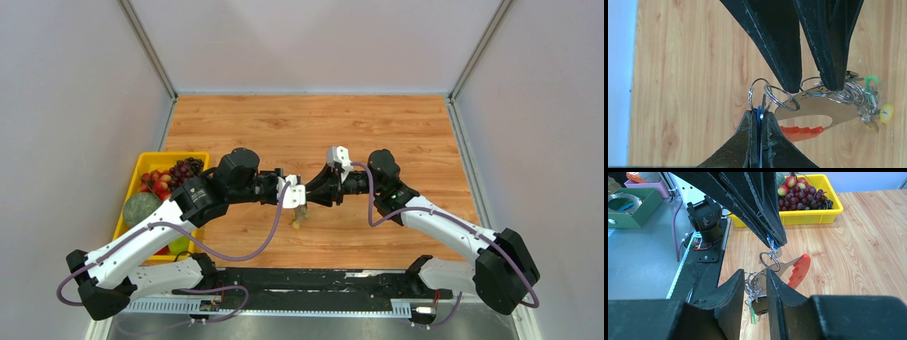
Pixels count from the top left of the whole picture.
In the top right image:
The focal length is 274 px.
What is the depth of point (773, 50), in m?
0.143
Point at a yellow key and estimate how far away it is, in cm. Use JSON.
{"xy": [887, 114], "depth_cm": 35.3}
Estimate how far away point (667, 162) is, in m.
0.579
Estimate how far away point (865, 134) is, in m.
0.367
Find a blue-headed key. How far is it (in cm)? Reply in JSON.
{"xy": [759, 114], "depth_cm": 14.0}
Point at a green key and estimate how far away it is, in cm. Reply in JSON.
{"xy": [871, 81], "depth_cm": 36.5}
